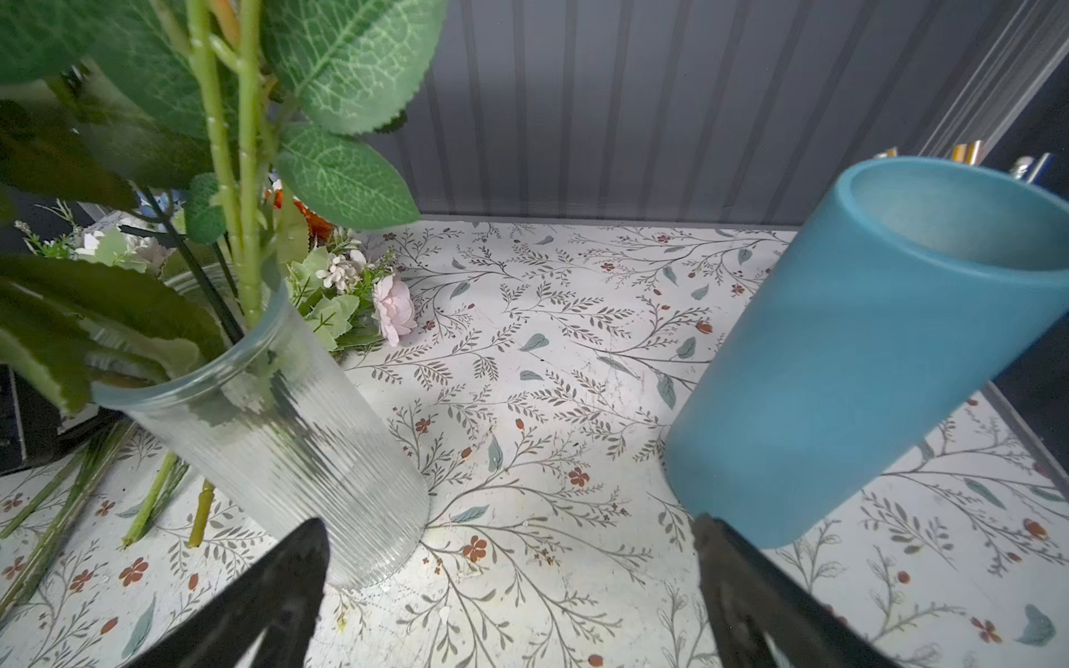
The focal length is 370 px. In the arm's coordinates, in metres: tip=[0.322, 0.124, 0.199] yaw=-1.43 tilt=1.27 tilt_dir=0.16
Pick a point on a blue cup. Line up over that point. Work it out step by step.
Blue cup: at (915, 286)
Spot straight below the gripper: (534, 658)
Offset right in the picture ~ 0.126 m
Offset up in the picture ~ 0.062 m
Picture right, in the arm's axes = (cos(yaw), sin(yaw)) = (cos(-1.43), sin(-1.43)) = (0.140, -0.990)
Picture up, in the arm's axes = (-sin(yaw), cos(yaw)) = (0.990, 0.140)
Move = offset right * picture right + offset up * picture up = 0.126 * (0.140, -0.990) + 0.062 * (0.990, 0.140) = (0.079, -0.116) m
Goal = tip + move = (0.322, 0.124) + (0.079, -0.116) = (0.401, 0.008) m
Length of the move = sqrt(0.079**2 + (-0.116)**2) = 0.140 m
Lined up already (within 0.02 m)? 0.140 >= 0.02, so no
